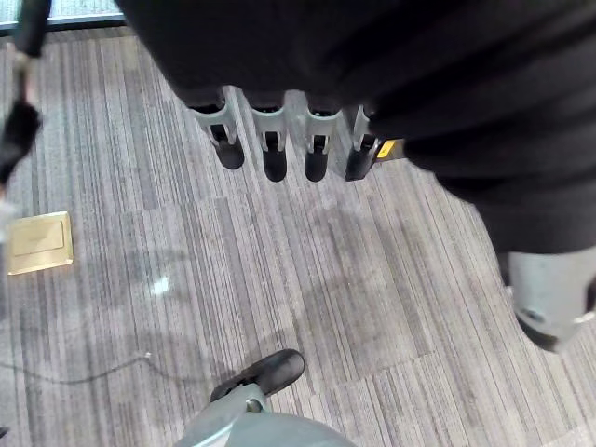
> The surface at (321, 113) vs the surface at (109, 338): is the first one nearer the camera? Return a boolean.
True
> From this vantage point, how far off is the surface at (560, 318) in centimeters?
9.5 cm.
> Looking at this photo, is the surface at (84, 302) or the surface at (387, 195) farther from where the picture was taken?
The surface at (387, 195).
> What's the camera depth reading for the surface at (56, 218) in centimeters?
56.0 cm.
